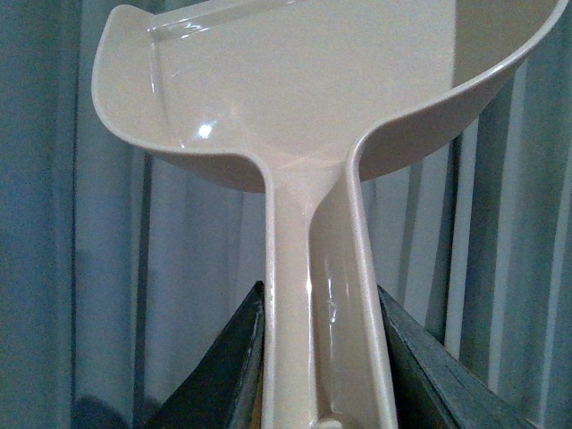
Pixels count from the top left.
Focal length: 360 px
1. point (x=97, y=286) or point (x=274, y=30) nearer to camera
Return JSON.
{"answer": "point (x=274, y=30)"}
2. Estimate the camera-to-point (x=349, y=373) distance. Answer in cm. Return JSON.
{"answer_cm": 7.9}
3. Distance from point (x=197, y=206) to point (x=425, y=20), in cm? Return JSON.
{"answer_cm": 56.9}
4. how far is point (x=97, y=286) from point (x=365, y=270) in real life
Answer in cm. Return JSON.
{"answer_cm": 67.5}
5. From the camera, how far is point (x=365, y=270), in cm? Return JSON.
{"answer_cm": 8.0}
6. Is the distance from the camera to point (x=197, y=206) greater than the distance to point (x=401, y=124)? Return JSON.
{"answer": true}
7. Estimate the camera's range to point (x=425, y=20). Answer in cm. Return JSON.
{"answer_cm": 18.1}
